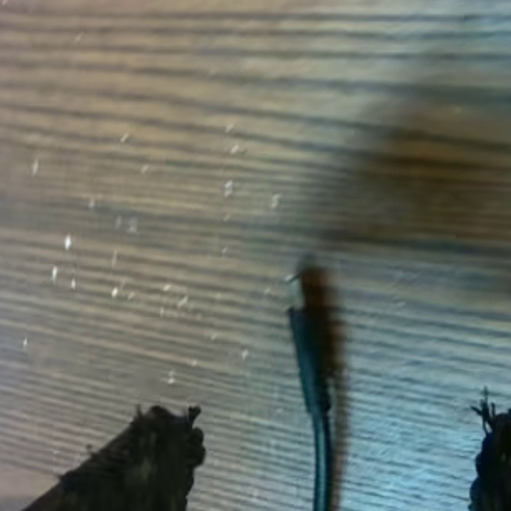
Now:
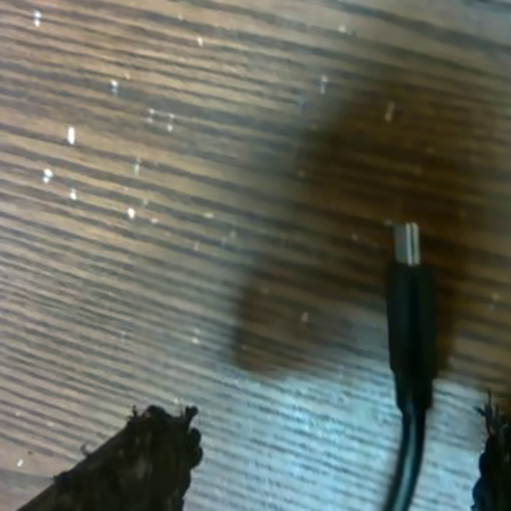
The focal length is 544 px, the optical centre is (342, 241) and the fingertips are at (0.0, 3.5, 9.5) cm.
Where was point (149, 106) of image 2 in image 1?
[116, 216]
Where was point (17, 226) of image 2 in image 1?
[38, 311]
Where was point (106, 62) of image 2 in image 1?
[84, 190]
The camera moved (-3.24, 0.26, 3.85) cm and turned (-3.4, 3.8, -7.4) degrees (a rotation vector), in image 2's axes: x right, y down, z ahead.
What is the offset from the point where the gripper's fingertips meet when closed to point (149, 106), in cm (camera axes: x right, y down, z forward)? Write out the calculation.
Match in image 1: (116, 216)
Lens distortion: small
Without the rotation = (116, 216) rotated by (3.4, -3.8, 7.4) degrees = (78, 150)
Disparity in x = 78 - 149 = -71 px
Pixels from centre = 78 - 342 = -264 px
Depth = (focal length * move right - pixels from centre * move ahead) / disparity = (544 * (-3.24) - (-264) * 3.85) / (-71) = (-1762.56 - (-1016.4)) / (-71) = -746.16 / (-71) = 10.5 cm
Right of the camera = (x - centre x) * depth / focal length = (149 - 342) * 10.5 / 544 = -3.7 cm
Down from the camera = (y - centre y) * depth / focal length = (106 - 241) * 10.5 / 544 = -2.6 cm
Offset = (right, down, depth) - fingertips = (-3.7, -2.6, 10.5) - (0.0, 3.5, 9.5) = (-3.7, -6.1, 1.0) cm
Between the fingers? no
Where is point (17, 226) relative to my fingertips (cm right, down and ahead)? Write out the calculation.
Match in image 1: (38, 311)
Lens distortion: small
Without the rotation = (38, 311) rotated by (3.4, -3.8, 7.4) degrees = (-15, 237)
Disparity in x = -15 - 17 = -32 px
Pixels from centre = -15 - 342 = -357 px
Depth = (focal length * move right - pixels from centre * move ahead) / disparity = (544 * (-3.24) - (-357) * 3.85) / (-32) = (-1762.56 - (-1374.45)) / (-32) = -388.11 / (-32) = 12.1 cm
Right of the camera = (x - centre x) * depth / focal length = (17 - 342) * 12.1 / 544 = -7.2 cm
Down from the camera = (y - centre y) * depth / focal length = (226 - 241) * 12.1 / 544 = -0.3 cm
Offset = (right, down, depth) - fingertips = (-7.2, -0.3, 12.1) - (0.0, 3.5, 9.5) = (-7.2, -3.8, 2.6) cm
Between the fingers? no
